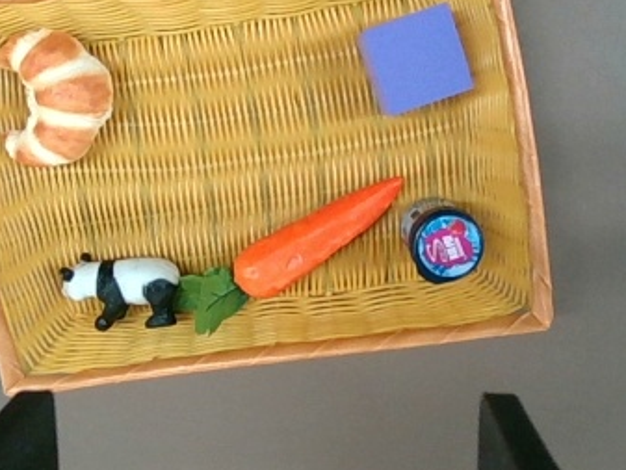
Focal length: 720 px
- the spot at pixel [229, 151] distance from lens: 0.548 m
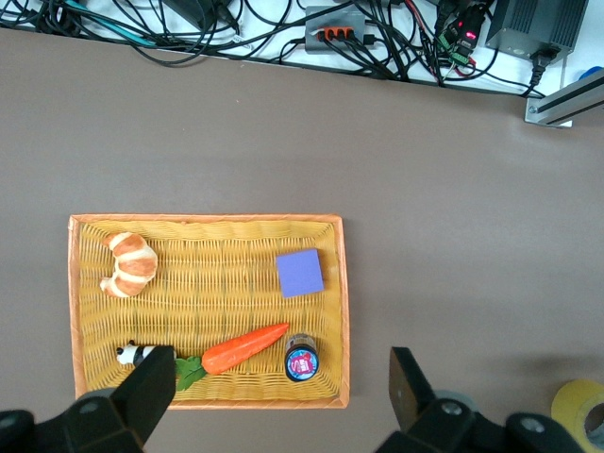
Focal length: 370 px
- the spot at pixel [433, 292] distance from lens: 0.603 m
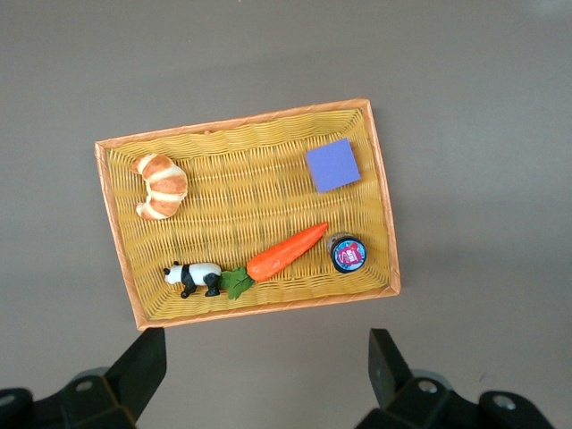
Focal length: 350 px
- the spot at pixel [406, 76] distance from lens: 0.531 m
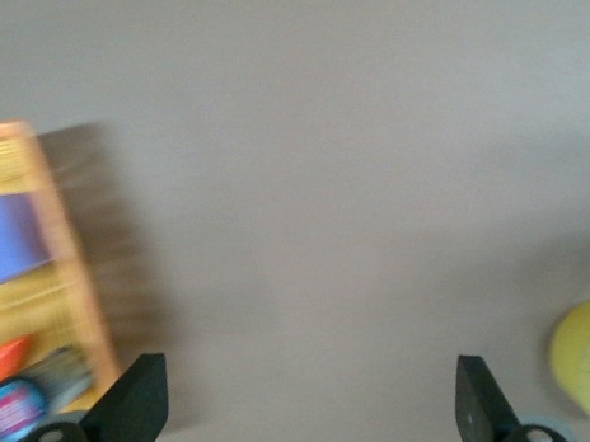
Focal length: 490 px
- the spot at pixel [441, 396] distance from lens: 0.449 m
